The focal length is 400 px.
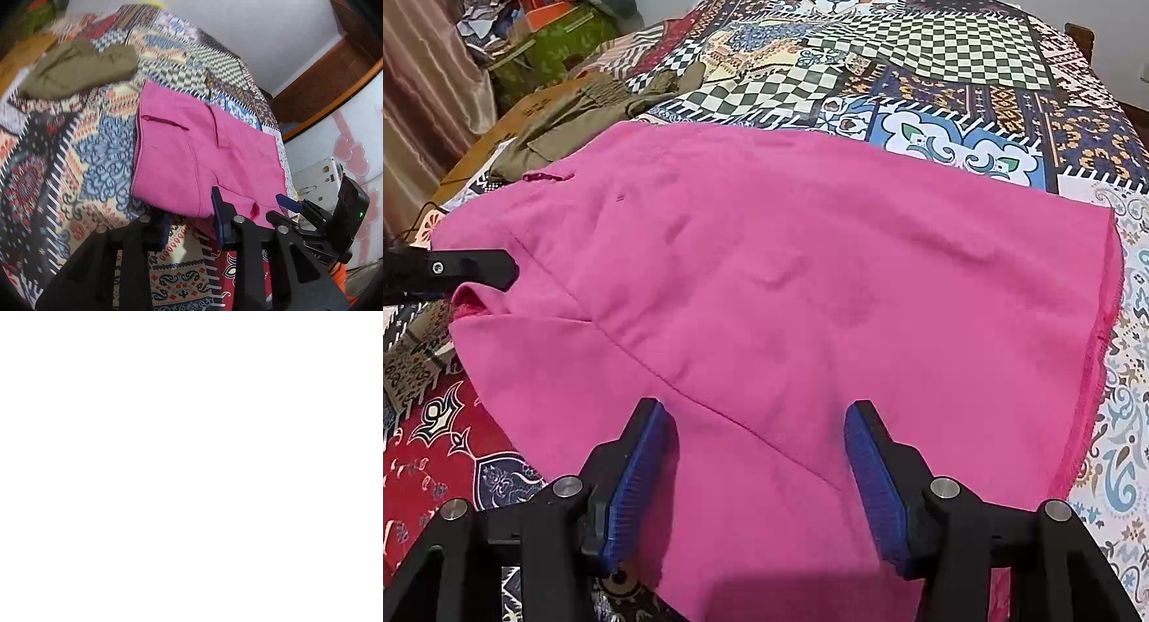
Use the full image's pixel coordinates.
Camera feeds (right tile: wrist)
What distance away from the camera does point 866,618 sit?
0.266 ft

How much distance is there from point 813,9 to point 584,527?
0.669 metres

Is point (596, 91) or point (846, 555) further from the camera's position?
point (596, 91)

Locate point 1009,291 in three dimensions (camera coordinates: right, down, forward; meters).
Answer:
(0.096, -0.008, 0.137)

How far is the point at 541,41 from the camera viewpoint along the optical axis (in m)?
1.090

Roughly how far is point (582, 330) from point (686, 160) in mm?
115

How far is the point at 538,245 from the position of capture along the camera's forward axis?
0.166 metres

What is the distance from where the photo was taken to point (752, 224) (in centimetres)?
17.0

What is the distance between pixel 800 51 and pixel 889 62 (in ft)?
0.307

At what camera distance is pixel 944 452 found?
4.27 inches

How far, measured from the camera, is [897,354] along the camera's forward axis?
0.131 meters

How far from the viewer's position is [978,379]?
0.120m

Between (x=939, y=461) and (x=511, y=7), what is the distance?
2.024m

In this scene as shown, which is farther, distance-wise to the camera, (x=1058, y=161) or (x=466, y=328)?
(x=1058, y=161)

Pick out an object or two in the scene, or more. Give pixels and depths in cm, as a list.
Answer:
- pants (559, 261): 15.9 cm
- patterned bedspread (929, 51): 37.2 cm

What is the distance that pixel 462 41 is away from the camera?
1085mm

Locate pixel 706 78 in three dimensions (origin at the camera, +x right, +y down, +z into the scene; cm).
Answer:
(-6.9, -27.7, 41.8)

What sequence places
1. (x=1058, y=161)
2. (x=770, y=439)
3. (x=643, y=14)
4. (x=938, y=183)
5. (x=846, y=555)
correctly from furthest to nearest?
(x=643, y=14) > (x=1058, y=161) > (x=938, y=183) > (x=770, y=439) > (x=846, y=555)
